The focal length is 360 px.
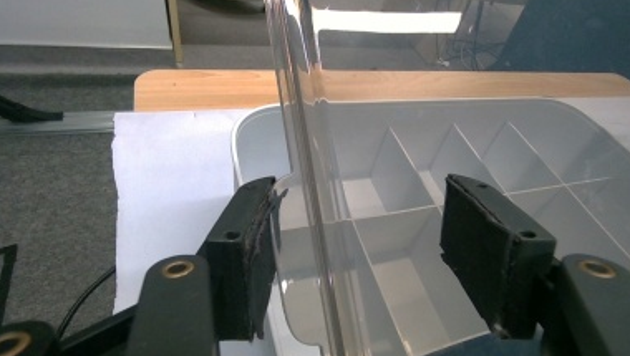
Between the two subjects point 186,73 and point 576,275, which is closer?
point 576,275

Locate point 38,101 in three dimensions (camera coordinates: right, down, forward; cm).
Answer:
(-85.7, -23.7, 113.6)

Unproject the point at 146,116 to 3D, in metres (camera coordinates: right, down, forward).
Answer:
(-0.144, -0.053, 0.312)

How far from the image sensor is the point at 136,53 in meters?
1.347

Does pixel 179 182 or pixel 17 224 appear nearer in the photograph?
pixel 179 182

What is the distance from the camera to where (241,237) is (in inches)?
2.76

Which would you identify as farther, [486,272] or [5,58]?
[5,58]

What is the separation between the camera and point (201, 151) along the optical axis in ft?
0.980

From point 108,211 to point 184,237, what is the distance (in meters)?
0.833

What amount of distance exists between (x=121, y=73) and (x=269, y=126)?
1.287 m

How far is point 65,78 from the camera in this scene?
1222mm

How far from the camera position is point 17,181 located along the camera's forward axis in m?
0.951

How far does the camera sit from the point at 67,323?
74.8cm

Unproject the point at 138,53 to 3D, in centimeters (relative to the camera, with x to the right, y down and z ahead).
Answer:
(-65.2, -46.0, 134.9)

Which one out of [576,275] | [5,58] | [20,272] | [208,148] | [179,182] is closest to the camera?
[576,275]

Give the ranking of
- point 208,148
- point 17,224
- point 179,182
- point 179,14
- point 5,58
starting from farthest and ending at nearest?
point 179,14
point 5,58
point 17,224
point 208,148
point 179,182

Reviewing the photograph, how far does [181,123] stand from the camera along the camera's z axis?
31.6cm

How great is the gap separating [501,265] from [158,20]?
141.2cm

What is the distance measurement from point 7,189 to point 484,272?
1183mm

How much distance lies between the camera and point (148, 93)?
365 millimetres

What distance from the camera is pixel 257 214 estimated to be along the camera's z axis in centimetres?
8.1

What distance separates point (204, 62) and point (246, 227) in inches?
58.10

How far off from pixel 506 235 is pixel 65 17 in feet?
4.710
